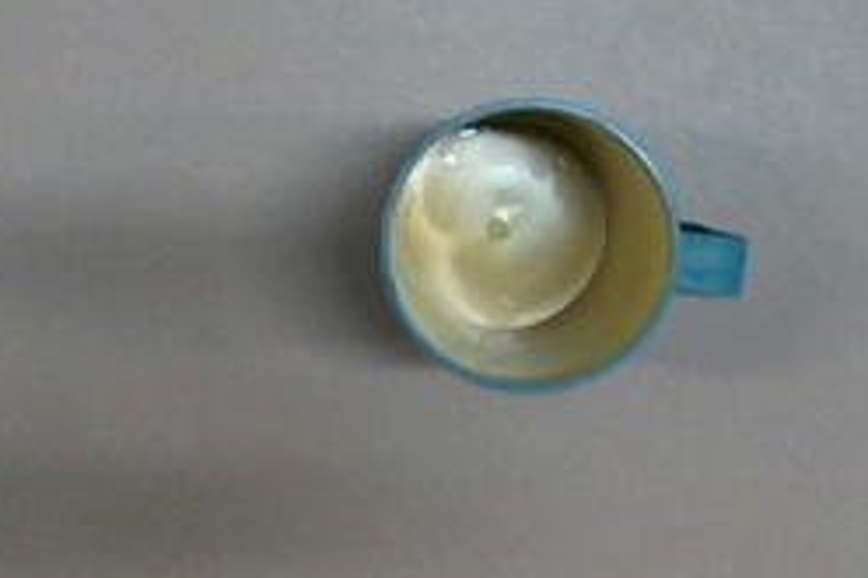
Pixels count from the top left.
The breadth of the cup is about 9.9cm.
